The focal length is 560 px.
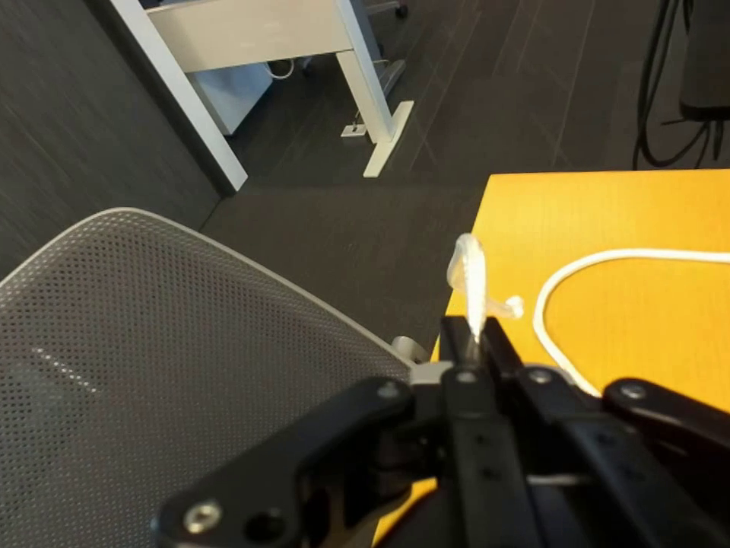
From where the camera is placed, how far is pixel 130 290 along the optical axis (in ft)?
0.952

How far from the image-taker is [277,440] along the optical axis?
0.104m

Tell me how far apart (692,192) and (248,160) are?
2251 mm

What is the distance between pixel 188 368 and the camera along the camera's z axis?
31.1cm

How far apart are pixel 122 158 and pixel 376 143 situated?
0.923 metres

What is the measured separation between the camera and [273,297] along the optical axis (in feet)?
1.061

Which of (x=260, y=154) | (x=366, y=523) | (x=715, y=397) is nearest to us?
(x=366, y=523)

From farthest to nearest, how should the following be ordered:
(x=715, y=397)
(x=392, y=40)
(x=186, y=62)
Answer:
(x=392, y=40), (x=186, y=62), (x=715, y=397)

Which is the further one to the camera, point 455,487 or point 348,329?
point 348,329

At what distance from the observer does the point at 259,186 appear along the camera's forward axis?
7.588ft

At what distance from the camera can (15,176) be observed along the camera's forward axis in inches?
60.01

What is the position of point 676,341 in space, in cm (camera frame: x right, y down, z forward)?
(18.8, 4.1, 33.5)

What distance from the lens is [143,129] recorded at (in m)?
1.896

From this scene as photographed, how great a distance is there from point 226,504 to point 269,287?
23.9cm

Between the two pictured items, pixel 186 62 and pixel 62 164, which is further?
pixel 186 62

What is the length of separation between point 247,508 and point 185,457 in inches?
10.45

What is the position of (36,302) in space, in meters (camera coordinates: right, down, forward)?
(-0.159, 0.014, 0.273)

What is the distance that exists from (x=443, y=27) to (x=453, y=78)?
0.490 meters

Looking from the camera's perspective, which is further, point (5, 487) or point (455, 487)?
point (5, 487)

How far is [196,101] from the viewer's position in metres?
2.056

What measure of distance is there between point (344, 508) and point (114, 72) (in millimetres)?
1988

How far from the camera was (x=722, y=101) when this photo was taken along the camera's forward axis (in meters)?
0.444

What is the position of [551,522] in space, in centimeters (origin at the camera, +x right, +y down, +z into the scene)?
(2.8, 3.7, 8.2)
